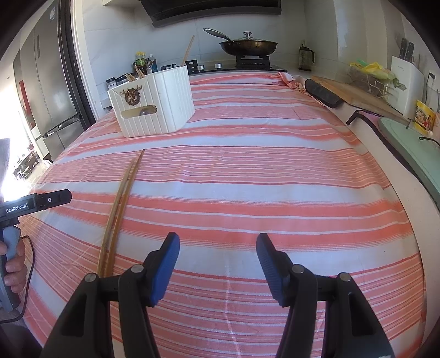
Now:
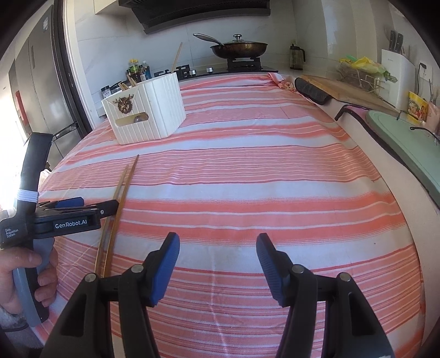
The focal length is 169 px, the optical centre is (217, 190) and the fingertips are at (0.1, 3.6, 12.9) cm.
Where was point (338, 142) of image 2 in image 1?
[350, 147]
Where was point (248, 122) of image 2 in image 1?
[259, 120]
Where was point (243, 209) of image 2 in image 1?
[258, 212]
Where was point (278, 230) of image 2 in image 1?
[294, 235]
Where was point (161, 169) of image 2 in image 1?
[169, 165]
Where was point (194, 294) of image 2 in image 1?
[207, 301]
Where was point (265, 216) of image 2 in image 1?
[280, 220]
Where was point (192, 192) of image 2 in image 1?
[204, 191]
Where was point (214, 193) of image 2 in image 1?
[228, 193]
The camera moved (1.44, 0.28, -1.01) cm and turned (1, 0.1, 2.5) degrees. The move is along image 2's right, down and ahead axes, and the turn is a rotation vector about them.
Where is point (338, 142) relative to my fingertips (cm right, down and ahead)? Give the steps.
Match in image 1: (350, 147)
Lens distortion: too large to triangulate
Depth ≈ 22.2 cm
Right of the camera ≈ 20.4 cm
Down from the camera ≈ -8.0 cm
From the fingertips = (right, down, depth) - fingertips = (20.4, -8.0, 22.2) - (0.1, 3.6, 12.9) = (20.3, -11.6, 9.3) cm
Is that point where the fingertips would close? no
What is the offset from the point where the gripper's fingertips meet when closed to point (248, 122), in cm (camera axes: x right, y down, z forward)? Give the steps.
Match in image 1: (259, 120)
Lens distortion: small
Corrected for the turn = (259, 120) rotated by (-1, -0.1, -2.5) degrees = (255, 122)
Parallax in x = 255 - 248 = 7 px, too small to triangulate
Depth ≈ 31.8 cm
Right of the camera ≈ 6.2 cm
Down from the camera ≈ -13.7 cm
From the fingertips = (right, down, depth) - fingertips = (6.2, -13.7, 31.8) - (0.1, 3.6, 12.9) = (6.1, -17.3, 18.9) cm
Is that point where the fingertips would close? no
